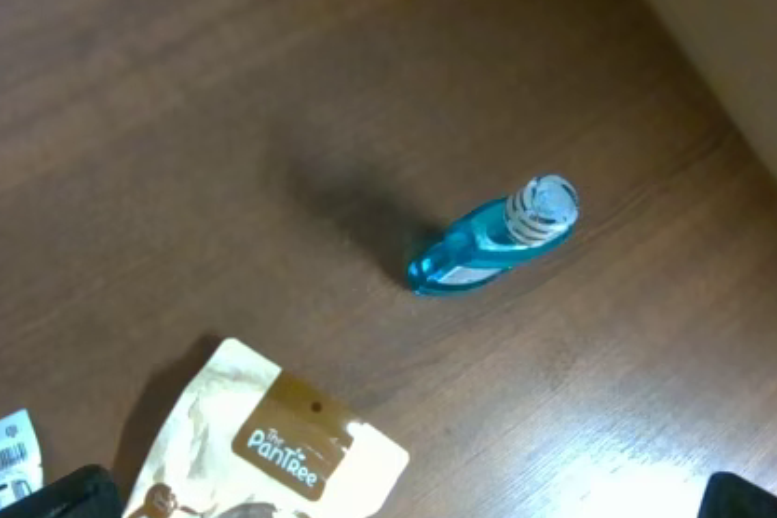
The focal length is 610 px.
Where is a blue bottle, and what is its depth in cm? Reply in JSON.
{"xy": [520, 224], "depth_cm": 32.8}
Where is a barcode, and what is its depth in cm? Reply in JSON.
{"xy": [12, 455], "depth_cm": 37.7}
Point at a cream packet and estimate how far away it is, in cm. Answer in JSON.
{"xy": [269, 474], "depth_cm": 38.7}
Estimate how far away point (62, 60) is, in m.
0.448
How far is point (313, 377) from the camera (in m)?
0.441
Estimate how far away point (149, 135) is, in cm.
45.1
